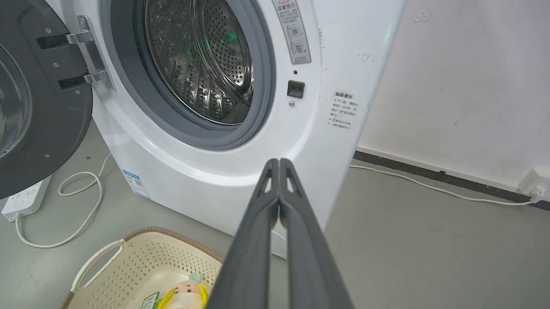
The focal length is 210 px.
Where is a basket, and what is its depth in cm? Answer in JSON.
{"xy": [159, 255], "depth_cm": 51.1}
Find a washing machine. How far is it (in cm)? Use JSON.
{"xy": [117, 68], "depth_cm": 40.0}
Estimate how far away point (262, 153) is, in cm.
38.1
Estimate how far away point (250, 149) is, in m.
0.388
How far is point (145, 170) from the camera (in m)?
0.561
